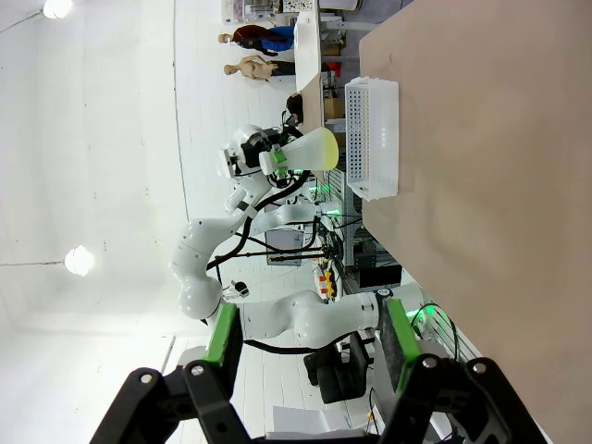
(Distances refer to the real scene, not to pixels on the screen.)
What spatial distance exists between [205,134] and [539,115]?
4.511 meters

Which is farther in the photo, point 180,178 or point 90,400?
point 180,178

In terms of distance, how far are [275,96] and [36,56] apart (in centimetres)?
388.4

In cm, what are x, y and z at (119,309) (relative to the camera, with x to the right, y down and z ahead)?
(-263.1, 123.0, 435.5)

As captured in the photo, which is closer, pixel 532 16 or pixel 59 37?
pixel 532 16

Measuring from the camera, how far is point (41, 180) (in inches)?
160.31

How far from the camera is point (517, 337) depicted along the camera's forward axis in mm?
366

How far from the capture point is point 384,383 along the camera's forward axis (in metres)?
1.146

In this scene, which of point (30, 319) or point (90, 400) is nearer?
point (90, 400)

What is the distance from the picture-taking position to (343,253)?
2048 mm

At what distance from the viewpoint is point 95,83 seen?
12.728 feet

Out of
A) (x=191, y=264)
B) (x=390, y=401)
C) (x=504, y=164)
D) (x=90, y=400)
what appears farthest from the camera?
(x=90, y=400)

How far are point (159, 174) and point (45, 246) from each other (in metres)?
2.383

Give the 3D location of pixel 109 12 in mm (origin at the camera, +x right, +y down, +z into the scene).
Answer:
(-2737, -3101, 3595)

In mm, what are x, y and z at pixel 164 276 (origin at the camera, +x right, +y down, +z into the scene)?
(-2076, 776, 4872)

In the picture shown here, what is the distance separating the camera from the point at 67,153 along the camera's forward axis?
4.078 meters

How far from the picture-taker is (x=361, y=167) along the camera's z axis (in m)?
0.947

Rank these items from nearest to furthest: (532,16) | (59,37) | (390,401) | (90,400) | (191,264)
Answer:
(532,16), (191,264), (390,401), (90,400), (59,37)

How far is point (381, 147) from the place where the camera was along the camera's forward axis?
0.730 m

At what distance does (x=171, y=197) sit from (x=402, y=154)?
4363 millimetres

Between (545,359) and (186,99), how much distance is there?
4.697m

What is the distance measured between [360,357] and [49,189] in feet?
16.118

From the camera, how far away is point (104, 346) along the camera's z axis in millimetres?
3645
